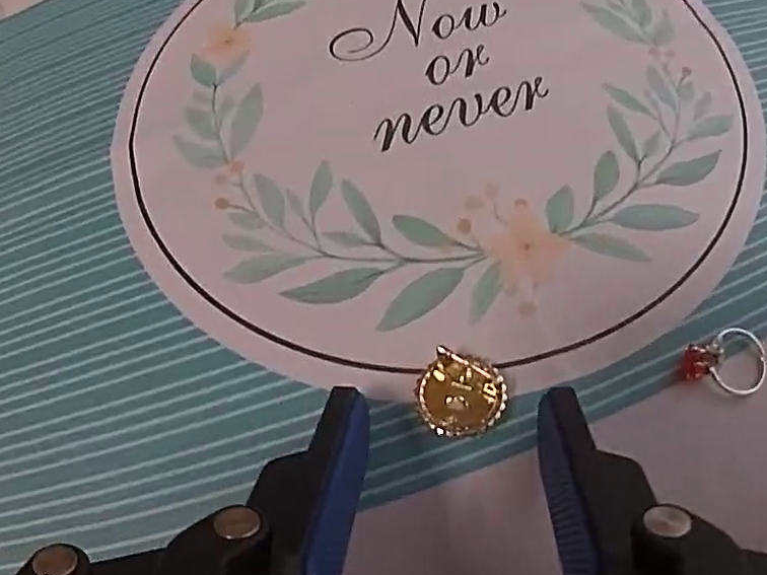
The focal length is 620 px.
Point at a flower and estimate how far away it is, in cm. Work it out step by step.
Location: (530, 254)
Endpoints: (502, 228), (552, 274)
Size in pixels = √((552 - 502)² + (274 - 228)²) = 68 px
Actual size ≈ 1.7 cm
Distance = focal length × actual size / size in pixels = 620 × 1.7 / 68 = 15.5 cm
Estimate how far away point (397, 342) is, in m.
0.14
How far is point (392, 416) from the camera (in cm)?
13.0
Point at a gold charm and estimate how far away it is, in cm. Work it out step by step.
Location: (462, 396)
Endpoints: (417, 383), (502, 411)
Size in pixels = √((502 - 417)² + (411 - 383)²) = 89 px
Actual size ≈ 1.9 cm
Distance = focal length × actual size / size in pixels = 620 × 1.9 / 89 = 13.2 cm
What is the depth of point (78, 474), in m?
0.12
